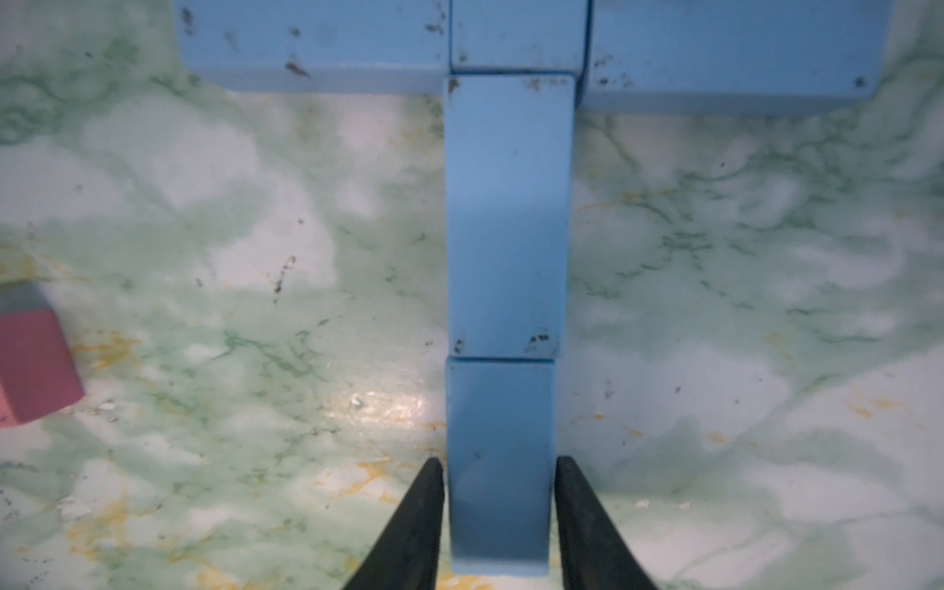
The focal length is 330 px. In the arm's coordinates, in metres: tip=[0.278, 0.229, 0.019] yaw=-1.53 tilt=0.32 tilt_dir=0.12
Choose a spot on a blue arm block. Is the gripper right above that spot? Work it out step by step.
Blue arm block: pixel (509, 35)
Going straight down, the gripper lands at: (492, 476)
Offset right in the picture ≈ 0.003 m
Offset up in the picture ≈ 0.105 m
Picture right, in the arm's axes = (cos(yaw), sin(yaw)) = (cos(-1.53), sin(-1.53)) = (0.041, -0.999)
Picture up, in the arm's axes = (-sin(yaw), cos(yaw)) = (0.999, 0.041)
Move = offset right × picture right + offset up × picture up = 0.003 × (0.041, -0.999) + 0.105 × (0.999, 0.041) = (0.105, 0.001) m
Target = tip + move = (0.278, 0.229) + (0.105, 0.001) = (0.383, 0.230) m
Distance to move = √(0.105² + 0.001²) = 0.105 m
Lined up (within 0.02 m)? 0.105 ≥ 0.02, so no
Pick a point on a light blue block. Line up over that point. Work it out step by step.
Light blue block: pixel (509, 115)
Going straight down, the gripper lands at: (492, 476)
Offset right in the picture ≈ 0.004 m
Offset up in the picture ≈ 0.089 m
Picture right, in the arm's axes = (cos(yaw), sin(yaw)) = (cos(-1.53), sin(-1.53)) = (0.041, -0.999)
Picture up, in the arm's axes = (-sin(yaw), cos(yaw)) = (0.999, 0.041)
Move = offset right × picture right + offset up × picture up = 0.004 × (0.041, -0.999) + 0.089 × (0.999, 0.041) = (0.089, 0.000) m
Target = tip + move = (0.278, 0.229) + (0.089, 0.000) = (0.367, 0.229) m
Distance to move = √(0.089² + 0.000²) = 0.089 m
Lined up to begin with (within 0.02 m)? 0.089 ≥ 0.02, so no
